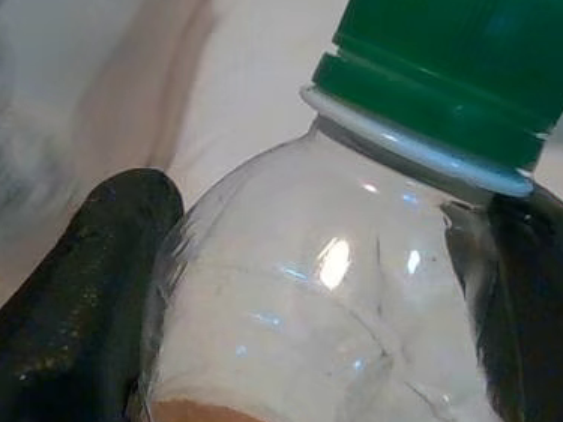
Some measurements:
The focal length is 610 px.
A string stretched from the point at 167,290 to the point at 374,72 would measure 1.5 inches.
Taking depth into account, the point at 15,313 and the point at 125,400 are 0.7 inches apart.
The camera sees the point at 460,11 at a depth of 2.6 inches.
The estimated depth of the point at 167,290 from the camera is 3.1 inches.
